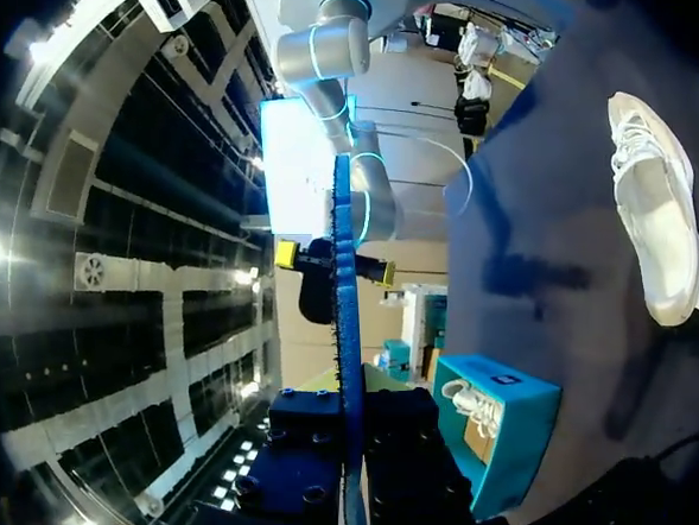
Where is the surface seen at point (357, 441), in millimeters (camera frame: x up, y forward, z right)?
(-60, 69, 2)

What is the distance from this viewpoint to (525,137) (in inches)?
16.59

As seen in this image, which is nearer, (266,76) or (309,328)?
(309,328)

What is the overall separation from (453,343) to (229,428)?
6375 millimetres

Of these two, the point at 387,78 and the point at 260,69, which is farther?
the point at 260,69

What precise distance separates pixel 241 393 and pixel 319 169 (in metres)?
6.08

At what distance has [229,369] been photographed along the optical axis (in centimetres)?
513.5

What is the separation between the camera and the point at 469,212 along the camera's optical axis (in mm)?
777

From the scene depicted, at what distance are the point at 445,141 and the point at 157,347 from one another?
516.6 centimetres

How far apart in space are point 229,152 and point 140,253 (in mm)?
3115

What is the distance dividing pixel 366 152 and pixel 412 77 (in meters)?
2.46

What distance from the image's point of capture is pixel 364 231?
0.49 m

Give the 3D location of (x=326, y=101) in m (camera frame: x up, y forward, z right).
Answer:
(0.352, 0.467, -0.052)

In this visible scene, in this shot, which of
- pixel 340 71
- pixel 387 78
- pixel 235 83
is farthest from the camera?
pixel 235 83

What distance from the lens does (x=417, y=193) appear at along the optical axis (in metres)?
2.19

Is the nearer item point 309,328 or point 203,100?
point 309,328

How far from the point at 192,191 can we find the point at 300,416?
5.24m

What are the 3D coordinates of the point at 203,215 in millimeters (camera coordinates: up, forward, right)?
(968, 4445, -2979)

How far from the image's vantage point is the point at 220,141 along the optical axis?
455.0 centimetres

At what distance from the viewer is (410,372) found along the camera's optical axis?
67.41 inches

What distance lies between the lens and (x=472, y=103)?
177.1cm

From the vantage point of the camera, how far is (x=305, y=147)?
1.59m

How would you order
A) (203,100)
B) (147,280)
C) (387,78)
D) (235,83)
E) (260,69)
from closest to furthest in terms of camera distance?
(387,78) → (147,280) → (203,100) → (235,83) → (260,69)
